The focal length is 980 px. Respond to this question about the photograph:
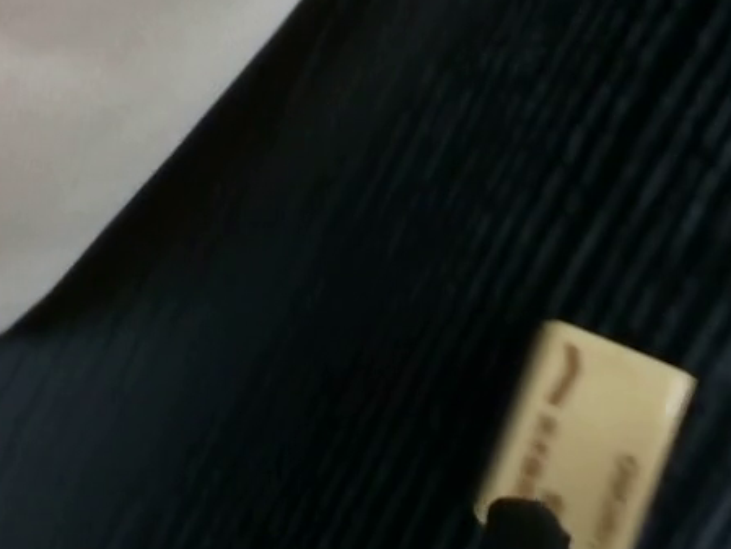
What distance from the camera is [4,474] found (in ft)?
0.595

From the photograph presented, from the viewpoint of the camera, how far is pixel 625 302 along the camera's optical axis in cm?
17.8

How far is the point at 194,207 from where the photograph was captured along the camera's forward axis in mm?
183

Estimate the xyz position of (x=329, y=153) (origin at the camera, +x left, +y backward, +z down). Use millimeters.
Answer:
(7, -183, -22)

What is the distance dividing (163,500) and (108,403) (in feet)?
0.068

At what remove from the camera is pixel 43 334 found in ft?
0.598

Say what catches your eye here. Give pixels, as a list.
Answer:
- eraser [585, 447]

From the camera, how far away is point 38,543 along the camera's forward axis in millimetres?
180

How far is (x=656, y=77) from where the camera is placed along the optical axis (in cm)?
18.1

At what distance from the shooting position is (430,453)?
0.580ft

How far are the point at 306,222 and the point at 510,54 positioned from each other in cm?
4.8

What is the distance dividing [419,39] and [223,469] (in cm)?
8.7

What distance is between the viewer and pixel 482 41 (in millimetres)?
183

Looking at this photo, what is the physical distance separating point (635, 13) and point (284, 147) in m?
0.068

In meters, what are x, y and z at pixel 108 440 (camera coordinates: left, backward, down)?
(0.048, -0.180, 0.031)
